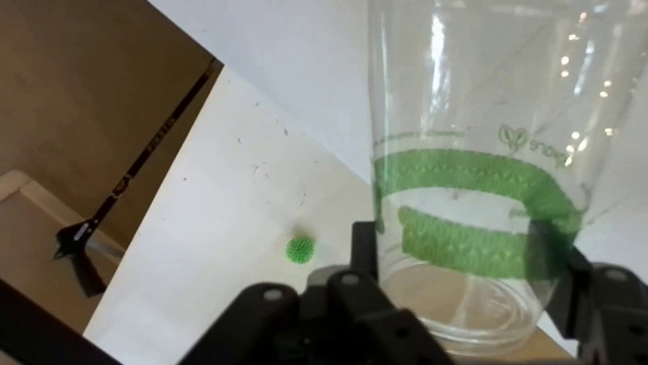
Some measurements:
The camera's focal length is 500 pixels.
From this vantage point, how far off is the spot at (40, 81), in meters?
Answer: 1.934 m
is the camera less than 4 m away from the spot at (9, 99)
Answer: yes
